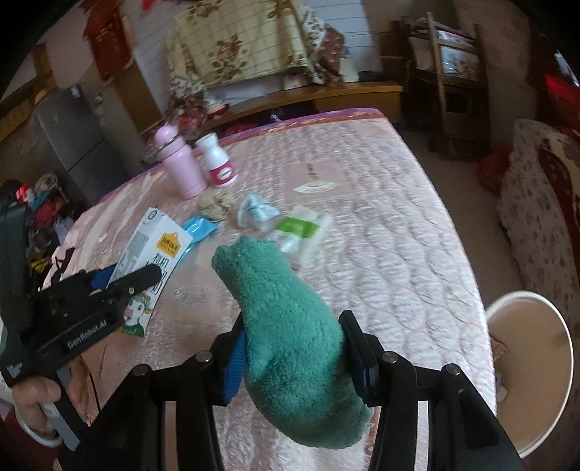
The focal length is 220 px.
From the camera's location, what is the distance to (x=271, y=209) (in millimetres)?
292

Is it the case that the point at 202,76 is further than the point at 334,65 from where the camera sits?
Yes

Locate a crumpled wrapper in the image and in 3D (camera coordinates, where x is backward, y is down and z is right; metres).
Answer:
[255,212], at (-0.286, -0.056, -0.050)

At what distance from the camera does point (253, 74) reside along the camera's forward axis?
1.105m

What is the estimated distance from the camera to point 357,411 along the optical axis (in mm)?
82

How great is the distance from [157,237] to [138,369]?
134mm

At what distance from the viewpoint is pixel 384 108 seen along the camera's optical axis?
1048mm

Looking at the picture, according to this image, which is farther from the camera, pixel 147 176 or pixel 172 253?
pixel 147 176

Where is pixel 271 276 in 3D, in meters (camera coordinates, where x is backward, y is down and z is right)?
(-0.104, 0.010, -0.010)

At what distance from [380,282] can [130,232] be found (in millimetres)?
553

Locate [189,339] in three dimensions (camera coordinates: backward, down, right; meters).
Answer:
(-0.223, 0.097, -0.120)

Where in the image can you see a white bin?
[529,366]

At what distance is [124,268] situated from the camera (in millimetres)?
155

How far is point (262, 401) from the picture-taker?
0.083m

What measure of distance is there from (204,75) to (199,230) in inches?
60.29

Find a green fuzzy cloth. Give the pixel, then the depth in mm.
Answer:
(286, 319), 94 mm

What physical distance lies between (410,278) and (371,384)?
6.51 inches

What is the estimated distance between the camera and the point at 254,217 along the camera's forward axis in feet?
0.947

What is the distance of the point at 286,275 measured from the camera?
0.107 m

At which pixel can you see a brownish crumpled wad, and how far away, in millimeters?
[214, 206], 321 millimeters

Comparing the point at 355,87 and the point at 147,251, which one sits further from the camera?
the point at 355,87
